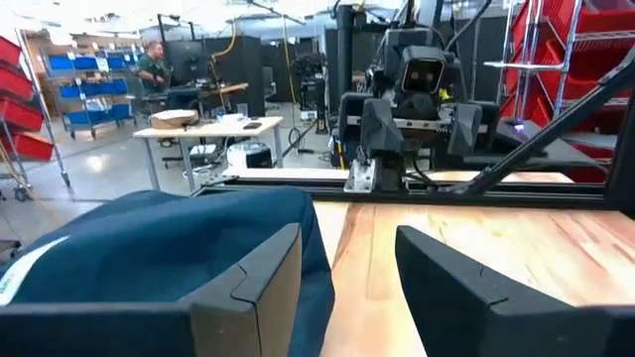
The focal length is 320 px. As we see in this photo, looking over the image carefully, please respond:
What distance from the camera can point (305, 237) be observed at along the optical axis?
295 mm

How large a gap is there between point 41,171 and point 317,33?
4360mm

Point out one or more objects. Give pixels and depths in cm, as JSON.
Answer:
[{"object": "backpack", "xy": [149, 247], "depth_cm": 27.0}]

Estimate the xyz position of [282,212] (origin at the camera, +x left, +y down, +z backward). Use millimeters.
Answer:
(35, 29, -299)

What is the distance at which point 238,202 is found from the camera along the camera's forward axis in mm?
301

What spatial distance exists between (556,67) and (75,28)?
5902mm

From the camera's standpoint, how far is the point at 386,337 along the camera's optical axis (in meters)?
0.307

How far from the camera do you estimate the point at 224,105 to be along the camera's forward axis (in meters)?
4.294

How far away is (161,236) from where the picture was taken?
0.901 ft

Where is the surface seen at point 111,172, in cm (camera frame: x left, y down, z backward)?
(263.0, -12.2, -401.5)

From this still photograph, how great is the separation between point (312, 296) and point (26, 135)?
15.064 feet

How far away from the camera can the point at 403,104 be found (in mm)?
391

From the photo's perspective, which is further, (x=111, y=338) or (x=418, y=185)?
(x=418, y=185)

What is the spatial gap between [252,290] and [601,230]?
0.586 m

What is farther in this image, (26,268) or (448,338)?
(26,268)

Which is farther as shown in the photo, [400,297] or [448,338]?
[400,297]

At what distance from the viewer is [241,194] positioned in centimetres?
31.2

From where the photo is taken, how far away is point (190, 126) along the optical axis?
2.807 meters
